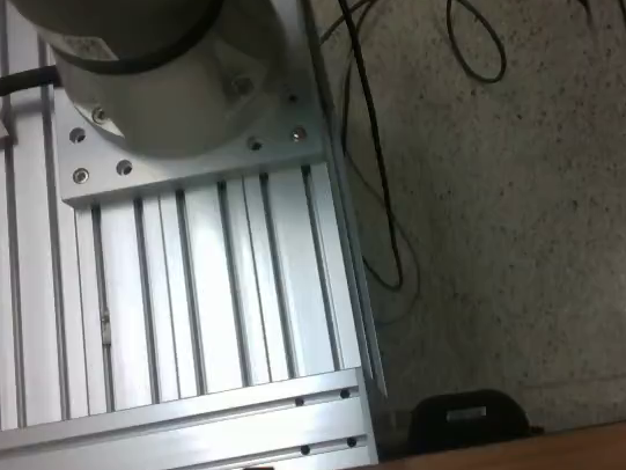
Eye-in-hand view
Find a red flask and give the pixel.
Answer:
not in frame
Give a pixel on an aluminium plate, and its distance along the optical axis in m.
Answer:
<196, 294>, 0.5m
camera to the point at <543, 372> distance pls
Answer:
~1.2m
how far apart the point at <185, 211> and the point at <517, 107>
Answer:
~1.0m
